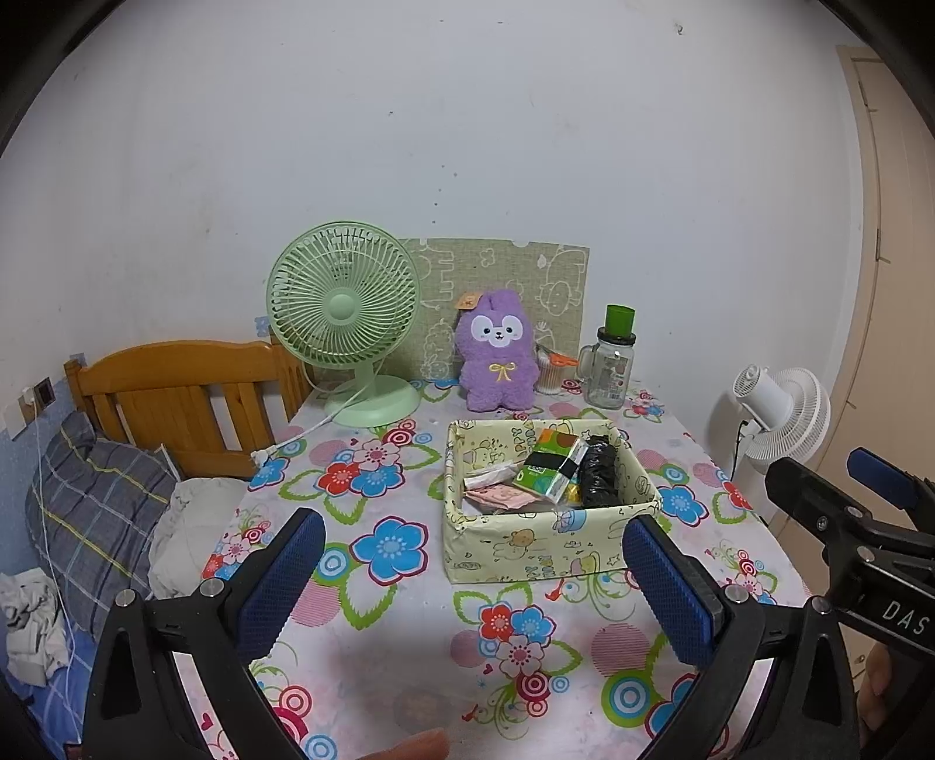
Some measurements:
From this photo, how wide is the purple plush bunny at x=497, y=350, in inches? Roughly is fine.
approx. 5 inches
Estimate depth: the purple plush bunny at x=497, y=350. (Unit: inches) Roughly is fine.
approx. 24 inches
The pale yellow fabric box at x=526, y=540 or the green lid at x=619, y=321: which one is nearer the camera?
the pale yellow fabric box
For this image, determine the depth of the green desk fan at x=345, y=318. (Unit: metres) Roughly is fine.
approx. 0.45 metres
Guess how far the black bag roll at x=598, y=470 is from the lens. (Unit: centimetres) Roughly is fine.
approx. 36 centimetres
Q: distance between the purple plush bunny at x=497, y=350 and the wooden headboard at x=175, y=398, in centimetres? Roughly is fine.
approx. 79 centimetres
